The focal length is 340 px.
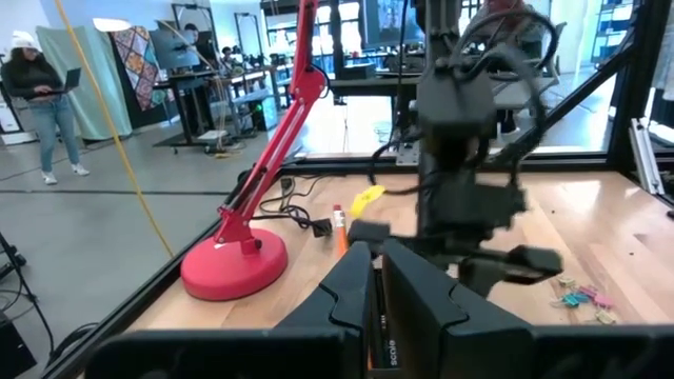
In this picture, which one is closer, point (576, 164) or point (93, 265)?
point (576, 164)

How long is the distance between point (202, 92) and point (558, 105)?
4.509 meters

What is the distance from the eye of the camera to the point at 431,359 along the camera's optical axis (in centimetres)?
6.3

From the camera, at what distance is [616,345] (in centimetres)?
3.4

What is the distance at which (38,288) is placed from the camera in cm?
195.5

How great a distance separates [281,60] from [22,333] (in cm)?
393.7

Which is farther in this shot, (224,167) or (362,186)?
(224,167)

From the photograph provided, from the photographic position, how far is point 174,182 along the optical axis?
3.320 metres

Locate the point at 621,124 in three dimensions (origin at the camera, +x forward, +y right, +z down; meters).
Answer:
(0.642, 0.537, -0.130)

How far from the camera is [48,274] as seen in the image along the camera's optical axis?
2.085 metres

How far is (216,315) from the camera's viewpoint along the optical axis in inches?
16.08

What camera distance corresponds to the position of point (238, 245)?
1.622 ft

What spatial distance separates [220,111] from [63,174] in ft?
6.484

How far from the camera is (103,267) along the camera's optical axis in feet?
6.902

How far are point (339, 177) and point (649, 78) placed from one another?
1.981ft

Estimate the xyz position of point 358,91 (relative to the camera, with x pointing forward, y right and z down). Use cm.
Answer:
(134.0, 7.4, -40.1)

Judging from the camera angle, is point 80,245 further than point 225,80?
No

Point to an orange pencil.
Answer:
(341, 227)
